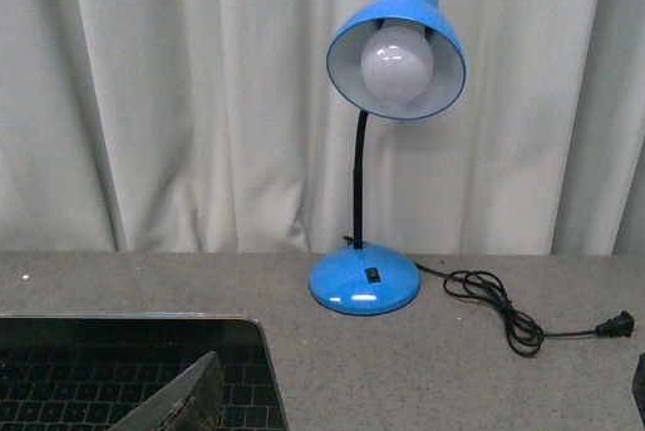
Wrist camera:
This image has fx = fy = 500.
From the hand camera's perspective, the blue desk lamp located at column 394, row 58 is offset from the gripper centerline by 0.7 centimeters up.
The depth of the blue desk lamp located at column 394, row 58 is 38.5 centimeters.
